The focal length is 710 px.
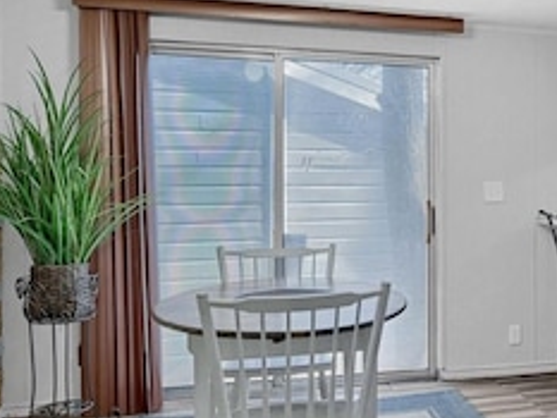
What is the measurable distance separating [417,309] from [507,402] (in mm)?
895

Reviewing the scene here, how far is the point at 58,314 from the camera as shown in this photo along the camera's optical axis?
143 inches

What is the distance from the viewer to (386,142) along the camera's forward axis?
14.8ft

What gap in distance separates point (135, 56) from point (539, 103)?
2.50 m

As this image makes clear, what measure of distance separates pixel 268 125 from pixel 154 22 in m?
0.86

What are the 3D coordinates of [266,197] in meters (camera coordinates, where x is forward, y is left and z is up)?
(4.45, 0.04, 0.08)

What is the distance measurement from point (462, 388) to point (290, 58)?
2.27 meters

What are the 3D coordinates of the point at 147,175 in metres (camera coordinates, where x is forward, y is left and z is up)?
(4.22, 0.68, 0.19)

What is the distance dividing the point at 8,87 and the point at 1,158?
0.59 m

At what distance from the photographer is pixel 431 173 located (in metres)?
4.49

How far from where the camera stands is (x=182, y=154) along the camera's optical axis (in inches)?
174

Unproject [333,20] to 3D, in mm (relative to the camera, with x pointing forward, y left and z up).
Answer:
(4238, -346, 1123)

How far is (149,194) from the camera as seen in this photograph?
423 cm

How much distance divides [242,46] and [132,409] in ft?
7.00

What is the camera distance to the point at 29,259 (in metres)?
4.24

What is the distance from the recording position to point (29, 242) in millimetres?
3750

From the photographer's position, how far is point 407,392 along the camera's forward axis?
13.8 feet

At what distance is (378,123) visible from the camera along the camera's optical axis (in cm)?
450
